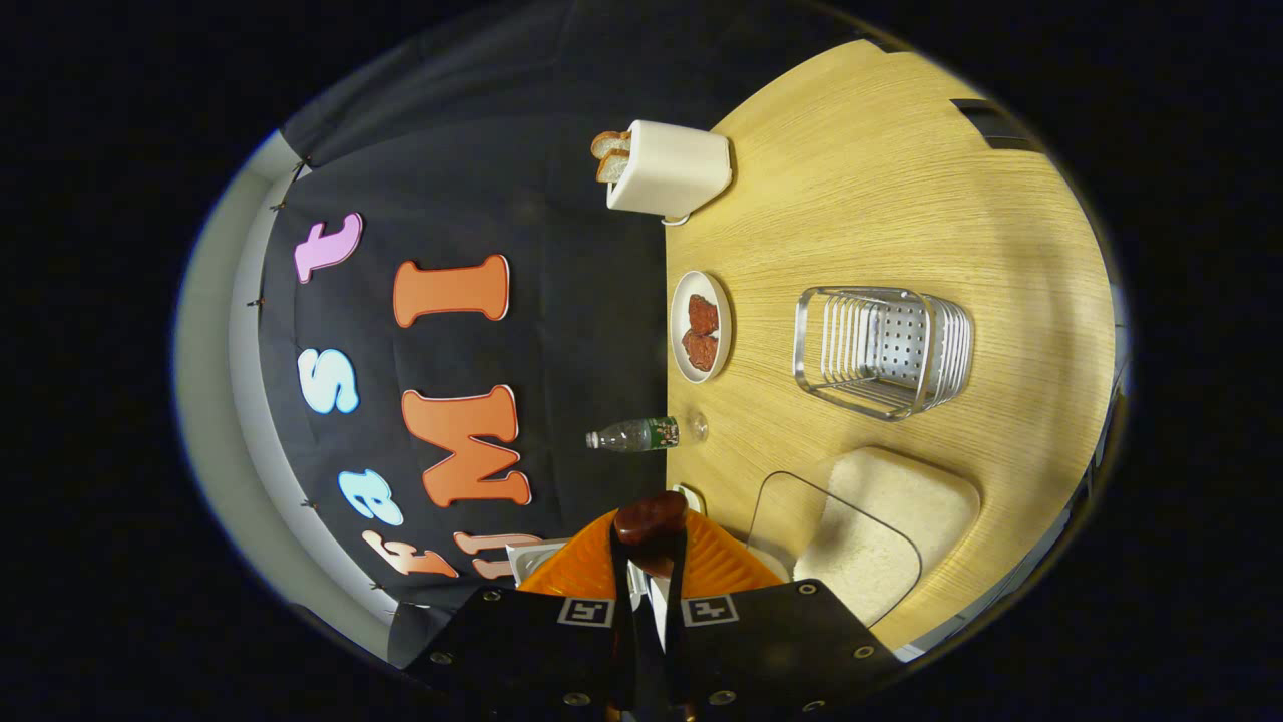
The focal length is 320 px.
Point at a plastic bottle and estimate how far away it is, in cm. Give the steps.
Location: (636, 436)
Edges: (585, 438), (678, 433)
Span in the image = √((678 − 585)² + (438 − 433)²) = 93 px
True span ≈ 16.4 cm
Distance from the camera = focal length × true span / span in the image = 320 × 16.4 / 93 = 56.4 cm
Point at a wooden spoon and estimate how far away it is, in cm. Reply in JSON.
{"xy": [651, 515], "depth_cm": 11.3}
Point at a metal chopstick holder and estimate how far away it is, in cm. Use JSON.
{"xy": [883, 351], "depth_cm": 21.8}
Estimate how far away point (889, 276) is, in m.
0.20
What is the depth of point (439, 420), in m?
0.65
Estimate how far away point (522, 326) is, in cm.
66.9
